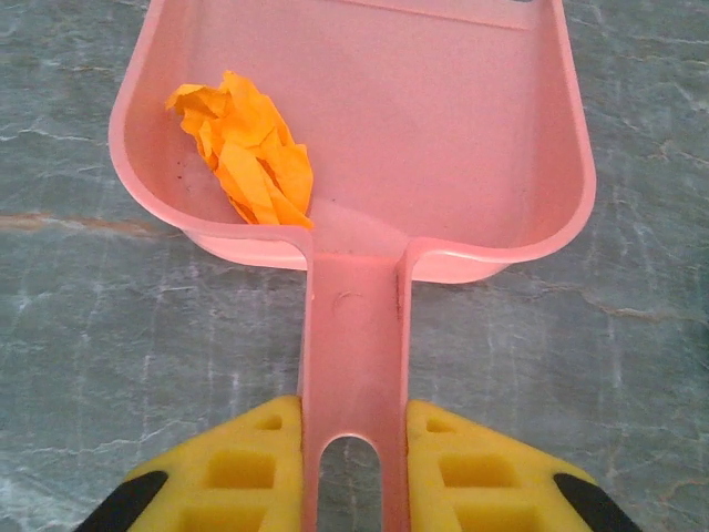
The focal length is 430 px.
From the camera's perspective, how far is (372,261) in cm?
10.5

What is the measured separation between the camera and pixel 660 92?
174mm

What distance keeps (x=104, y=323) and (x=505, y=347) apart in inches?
4.96

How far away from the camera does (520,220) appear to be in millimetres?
151

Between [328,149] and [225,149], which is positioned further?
[328,149]

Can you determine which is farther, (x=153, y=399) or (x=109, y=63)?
(x=109, y=63)

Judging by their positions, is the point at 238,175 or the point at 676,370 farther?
the point at 676,370

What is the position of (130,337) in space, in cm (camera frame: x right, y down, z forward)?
(-6.9, 2.3, 13.0)

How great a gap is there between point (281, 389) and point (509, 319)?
0.077 m

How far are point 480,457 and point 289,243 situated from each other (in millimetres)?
62

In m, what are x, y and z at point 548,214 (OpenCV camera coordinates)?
(0.062, -0.016, 0.142)

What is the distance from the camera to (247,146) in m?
0.126

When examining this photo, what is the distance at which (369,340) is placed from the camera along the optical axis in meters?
0.098

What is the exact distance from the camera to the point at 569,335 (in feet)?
0.477

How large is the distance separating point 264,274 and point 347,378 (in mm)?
56

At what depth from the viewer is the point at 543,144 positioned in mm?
155

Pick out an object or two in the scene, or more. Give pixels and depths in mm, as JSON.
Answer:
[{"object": "dustpan handle", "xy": [352, 333], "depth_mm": 98}]

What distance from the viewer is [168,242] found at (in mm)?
137
